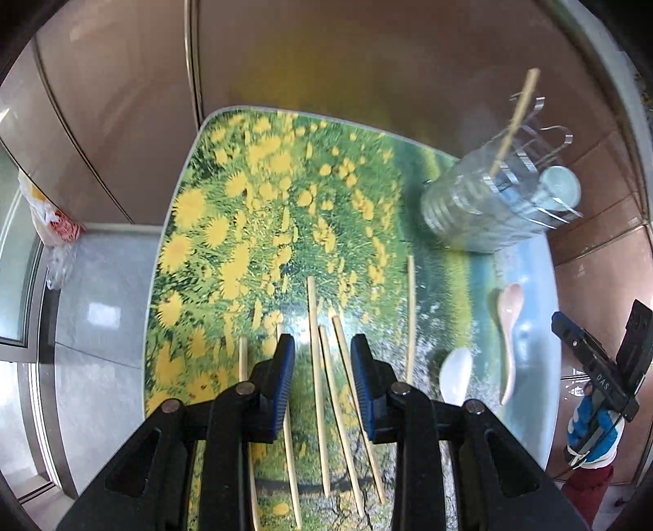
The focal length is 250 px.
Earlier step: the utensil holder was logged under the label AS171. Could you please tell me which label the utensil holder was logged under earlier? AS171
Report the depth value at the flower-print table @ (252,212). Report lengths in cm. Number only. 21.1
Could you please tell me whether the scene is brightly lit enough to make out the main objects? Yes, the scene is lit well enough to see the main objects clearly.
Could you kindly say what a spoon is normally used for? Eating, stirring or serving food
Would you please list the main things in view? Chopsticks, spoons, a wire-and-clear holder, a patterned table, black grippers, a gloved hand
